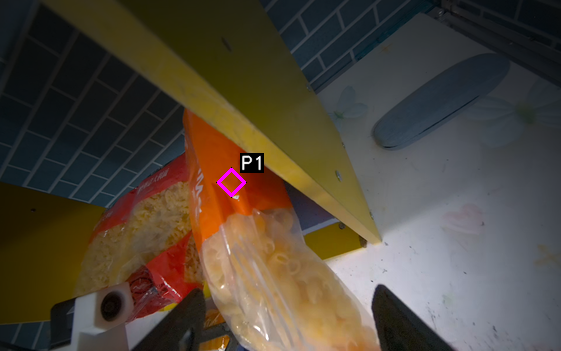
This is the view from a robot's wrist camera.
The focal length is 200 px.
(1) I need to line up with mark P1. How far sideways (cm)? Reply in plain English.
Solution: It's 3.2 cm left.
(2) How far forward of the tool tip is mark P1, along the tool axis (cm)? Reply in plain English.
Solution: Around 5.1 cm to go.
